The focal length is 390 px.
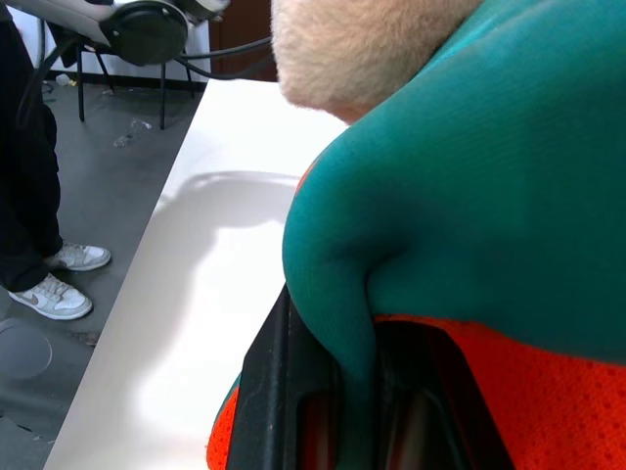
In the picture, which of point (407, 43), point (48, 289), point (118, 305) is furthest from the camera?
point (48, 289)

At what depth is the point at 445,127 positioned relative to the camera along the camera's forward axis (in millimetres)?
52

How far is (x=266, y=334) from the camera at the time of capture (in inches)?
2.61

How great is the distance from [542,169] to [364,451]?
54mm

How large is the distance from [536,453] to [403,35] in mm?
88

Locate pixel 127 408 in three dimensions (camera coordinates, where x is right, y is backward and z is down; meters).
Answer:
(-0.115, -0.243, 0.111)

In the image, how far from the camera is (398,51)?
72 mm

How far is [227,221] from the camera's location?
389mm

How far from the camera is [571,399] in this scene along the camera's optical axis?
0.253 ft

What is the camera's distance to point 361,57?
7.4cm

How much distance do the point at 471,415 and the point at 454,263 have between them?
0.075 ft

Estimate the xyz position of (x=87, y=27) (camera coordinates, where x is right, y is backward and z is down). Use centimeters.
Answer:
(-16.1, -27.7, -15.1)

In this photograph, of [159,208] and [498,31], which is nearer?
[498,31]

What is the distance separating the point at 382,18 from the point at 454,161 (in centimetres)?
3.6

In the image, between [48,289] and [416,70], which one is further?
[48,289]

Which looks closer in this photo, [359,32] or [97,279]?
[359,32]

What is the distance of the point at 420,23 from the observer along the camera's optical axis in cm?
7.0

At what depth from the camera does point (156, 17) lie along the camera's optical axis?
0.926 ft

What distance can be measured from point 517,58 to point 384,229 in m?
0.03

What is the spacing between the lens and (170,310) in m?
0.31

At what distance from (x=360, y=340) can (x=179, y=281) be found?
29.4 cm

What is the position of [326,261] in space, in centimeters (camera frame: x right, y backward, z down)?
(0.3, -5.9, 0.4)

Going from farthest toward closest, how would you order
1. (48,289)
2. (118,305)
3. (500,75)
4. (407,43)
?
(48,289) > (118,305) > (407,43) > (500,75)
